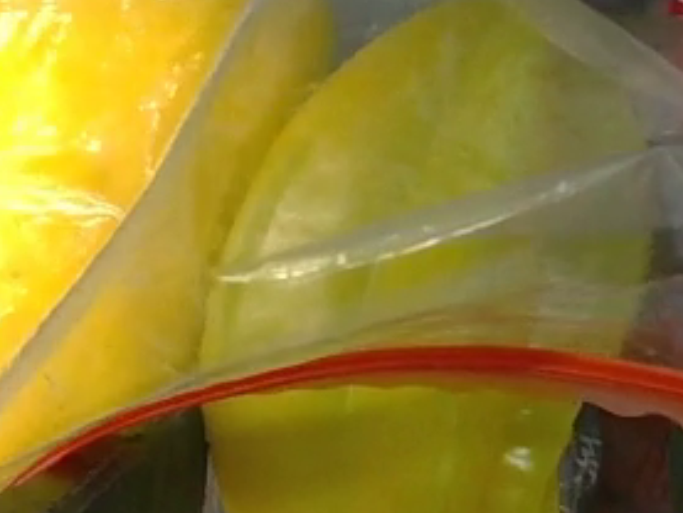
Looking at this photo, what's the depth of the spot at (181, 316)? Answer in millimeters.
143 mm
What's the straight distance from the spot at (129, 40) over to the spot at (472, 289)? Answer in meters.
0.058 m
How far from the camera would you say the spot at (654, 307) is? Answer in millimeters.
135 mm
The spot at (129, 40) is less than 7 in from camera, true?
yes
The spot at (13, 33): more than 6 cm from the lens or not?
yes
